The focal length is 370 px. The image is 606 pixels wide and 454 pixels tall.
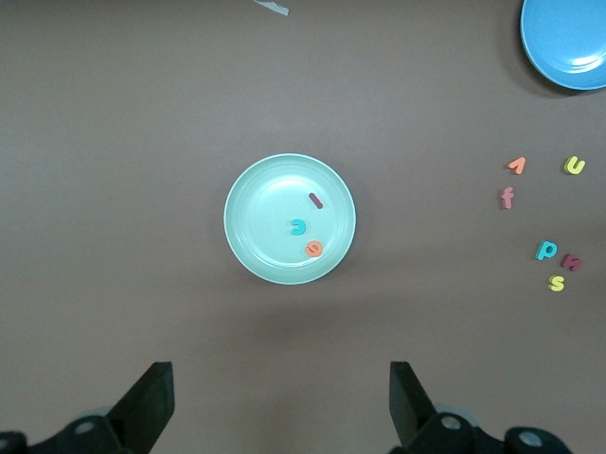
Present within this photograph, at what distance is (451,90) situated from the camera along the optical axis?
0.550 metres

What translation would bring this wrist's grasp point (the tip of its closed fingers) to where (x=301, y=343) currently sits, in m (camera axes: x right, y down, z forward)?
(0.003, 0.123, 0.437)

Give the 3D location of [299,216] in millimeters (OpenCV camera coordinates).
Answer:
(-10, -23, 568)

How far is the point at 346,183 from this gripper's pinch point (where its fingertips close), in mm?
433

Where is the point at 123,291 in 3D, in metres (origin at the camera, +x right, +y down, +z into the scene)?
(-0.295, 0.098, 0.590)

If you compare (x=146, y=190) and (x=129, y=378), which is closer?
(x=146, y=190)

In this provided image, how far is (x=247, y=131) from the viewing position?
0.558 m

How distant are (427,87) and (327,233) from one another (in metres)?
0.267

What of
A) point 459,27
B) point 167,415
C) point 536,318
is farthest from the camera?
point 536,318

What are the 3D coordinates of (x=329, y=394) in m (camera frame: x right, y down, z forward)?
(0.040, 0.275, 0.612)

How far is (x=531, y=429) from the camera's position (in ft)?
0.319

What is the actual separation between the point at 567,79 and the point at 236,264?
0.570 meters

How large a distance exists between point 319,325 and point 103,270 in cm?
35.9

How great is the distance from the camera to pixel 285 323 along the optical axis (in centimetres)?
59.7

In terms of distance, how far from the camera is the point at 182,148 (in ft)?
1.842

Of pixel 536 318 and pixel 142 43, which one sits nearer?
pixel 142 43

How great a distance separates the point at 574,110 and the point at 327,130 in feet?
1.238

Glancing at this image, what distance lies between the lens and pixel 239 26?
1.768 ft

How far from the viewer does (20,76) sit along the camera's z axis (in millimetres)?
548

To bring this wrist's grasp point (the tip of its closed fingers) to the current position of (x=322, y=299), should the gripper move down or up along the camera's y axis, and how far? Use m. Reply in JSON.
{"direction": "down", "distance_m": 0.048}

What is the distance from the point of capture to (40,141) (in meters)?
0.560

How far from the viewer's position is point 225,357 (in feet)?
1.982

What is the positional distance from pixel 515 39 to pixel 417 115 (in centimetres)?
18.1

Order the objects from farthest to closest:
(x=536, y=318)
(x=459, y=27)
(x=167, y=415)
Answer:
(x=536, y=318) → (x=459, y=27) → (x=167, y=415)

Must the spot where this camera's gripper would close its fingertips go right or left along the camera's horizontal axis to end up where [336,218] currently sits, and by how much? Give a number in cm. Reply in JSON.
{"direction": "right", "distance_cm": 5.7}
